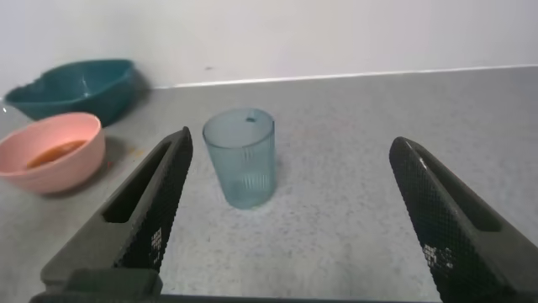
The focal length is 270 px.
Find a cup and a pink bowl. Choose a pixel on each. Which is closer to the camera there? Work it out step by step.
Cup: pixel (239, 130), depth ≈ 36.8 cm
Pink bowl: pixel (64, 129), depth ≈ 45.4 cm
Depths: 36.8 < 45.4
Answer: cup
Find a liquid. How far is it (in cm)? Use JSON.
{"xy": [55, 151], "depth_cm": 44.8}
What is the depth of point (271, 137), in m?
0.309
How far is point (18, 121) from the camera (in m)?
0.612
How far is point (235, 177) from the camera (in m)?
0.318
